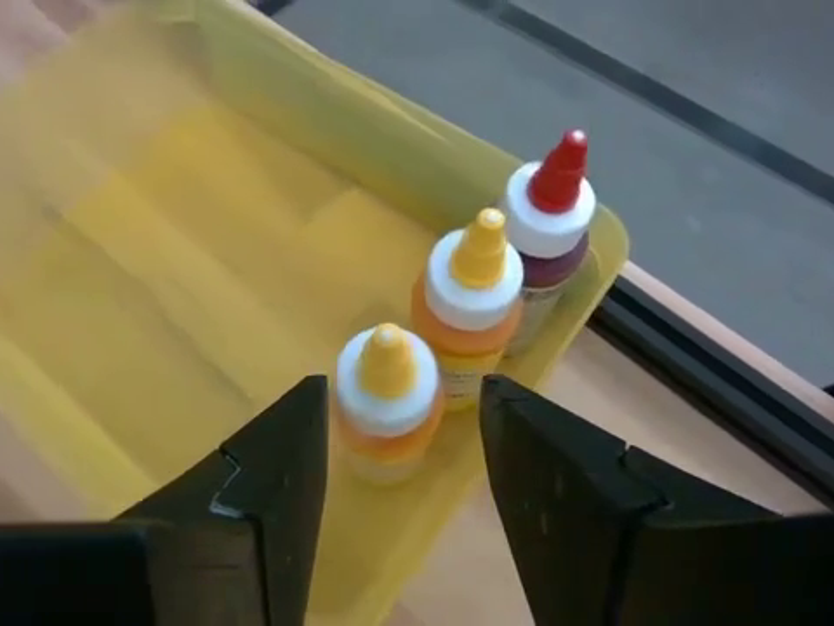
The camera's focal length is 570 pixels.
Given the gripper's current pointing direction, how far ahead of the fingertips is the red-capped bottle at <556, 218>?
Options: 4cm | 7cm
7cm

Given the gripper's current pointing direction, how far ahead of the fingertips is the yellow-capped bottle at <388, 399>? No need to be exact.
3cm

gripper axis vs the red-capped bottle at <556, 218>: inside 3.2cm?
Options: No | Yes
No

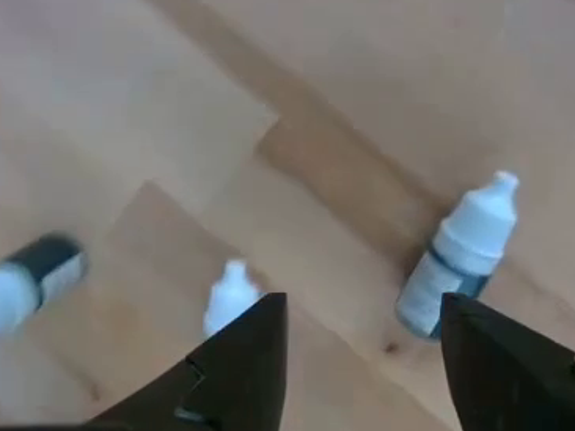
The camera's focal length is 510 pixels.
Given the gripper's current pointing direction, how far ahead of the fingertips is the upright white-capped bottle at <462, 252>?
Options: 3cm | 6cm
3cm

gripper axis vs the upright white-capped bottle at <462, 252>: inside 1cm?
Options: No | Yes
No

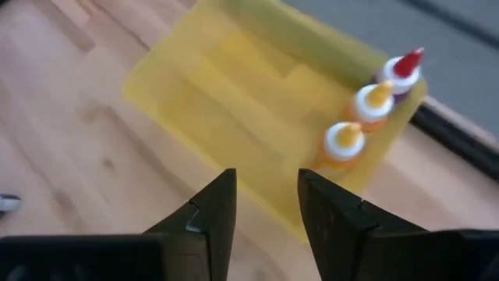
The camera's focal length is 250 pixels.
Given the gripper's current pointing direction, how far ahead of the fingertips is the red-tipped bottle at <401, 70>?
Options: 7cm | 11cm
11cm

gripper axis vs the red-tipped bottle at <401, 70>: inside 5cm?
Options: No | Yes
No

